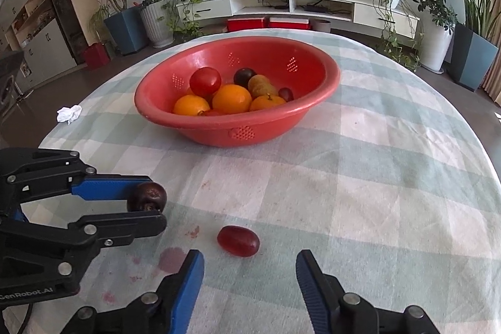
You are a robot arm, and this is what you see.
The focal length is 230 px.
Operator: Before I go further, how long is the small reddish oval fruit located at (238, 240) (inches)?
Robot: 1.1 in
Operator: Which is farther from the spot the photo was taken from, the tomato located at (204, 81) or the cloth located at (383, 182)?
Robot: The tomato
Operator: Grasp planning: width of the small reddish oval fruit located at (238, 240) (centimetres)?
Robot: 1.8 cm
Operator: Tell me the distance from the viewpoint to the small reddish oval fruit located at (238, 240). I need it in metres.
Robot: 0.139 m
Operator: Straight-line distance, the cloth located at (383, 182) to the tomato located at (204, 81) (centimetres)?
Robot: 18.3 cm
